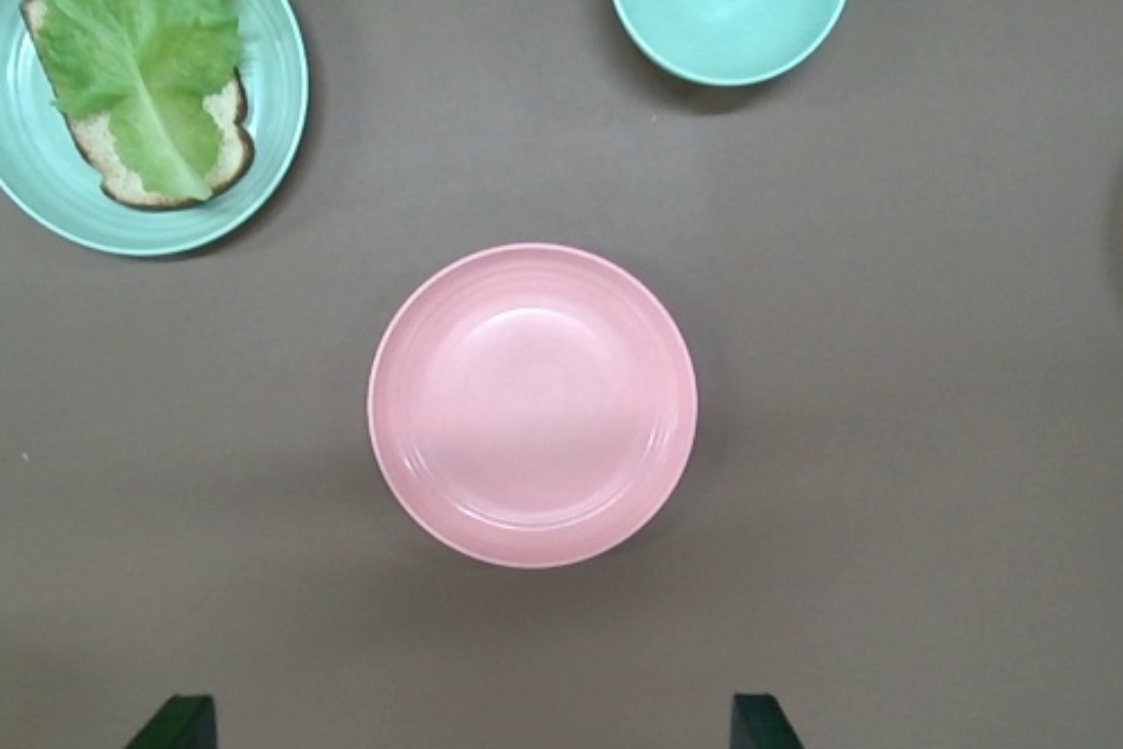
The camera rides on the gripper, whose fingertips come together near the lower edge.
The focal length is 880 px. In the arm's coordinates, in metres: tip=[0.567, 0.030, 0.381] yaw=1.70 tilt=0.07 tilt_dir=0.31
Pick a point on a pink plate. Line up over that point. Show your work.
Pink plate: at (532, 381)
Going straight down, the gripper lands at: (508, 389)
Error right in the picture ~ 0.016 m
Error up in the picture ~ 0.005 m
Picture right, in the arm's axes = (cos(yaw), sin(yaw)) = (cos(1.70), sin(1.70)) = (-0.129, 0.992)
Picture up, in the arm's axes = (-sin(yaw), cos(yaw)) = (-0.992, -0.129)
Move = error right * picture right + error up * picture up = 0.016 * (-0.129, 0.992) + 0.005 * (-0.992, -0.129) = (-0.007, 0.015) m
Goal = tip + move = (0.567, 0.030) + (-0.007, 0.015) = (0.560, 0.045) m
Length of the move = sqrt((-0.007)**2 + 0.015**2) = 0.017 m
Lined up before moving (within 0.02 m)? 0.017 < 0.02, so yes
